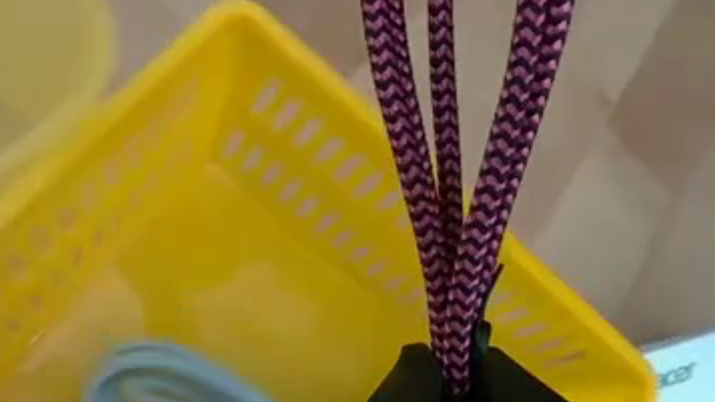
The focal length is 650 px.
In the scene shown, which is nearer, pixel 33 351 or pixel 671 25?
pixel 33 351

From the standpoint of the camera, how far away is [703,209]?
11.85 inches

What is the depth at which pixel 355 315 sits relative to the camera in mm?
202

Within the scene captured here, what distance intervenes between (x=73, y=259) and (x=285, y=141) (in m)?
0.062

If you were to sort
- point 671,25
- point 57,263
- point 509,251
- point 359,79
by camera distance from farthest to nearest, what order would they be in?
point 671,25, point 359,79, point 509,251, point 57,263

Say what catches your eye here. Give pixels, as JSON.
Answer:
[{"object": "pink-and-black braided cable", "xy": [447, 119]}]

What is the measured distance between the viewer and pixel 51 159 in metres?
0.124

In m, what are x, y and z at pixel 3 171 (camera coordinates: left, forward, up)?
(0.065, 0.120, 0.005)

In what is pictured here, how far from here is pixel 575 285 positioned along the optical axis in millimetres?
250

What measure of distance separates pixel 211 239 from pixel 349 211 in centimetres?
4.2

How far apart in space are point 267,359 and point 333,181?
0.179ft

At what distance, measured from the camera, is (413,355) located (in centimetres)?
9.9

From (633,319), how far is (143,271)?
0.190 metres

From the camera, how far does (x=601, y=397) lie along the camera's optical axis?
178mm

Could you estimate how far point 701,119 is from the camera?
0.323m

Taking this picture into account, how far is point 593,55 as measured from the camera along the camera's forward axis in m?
0.301

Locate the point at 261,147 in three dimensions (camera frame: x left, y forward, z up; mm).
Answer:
(27, 185, 15)

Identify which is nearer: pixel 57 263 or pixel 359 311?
pixel 57 263
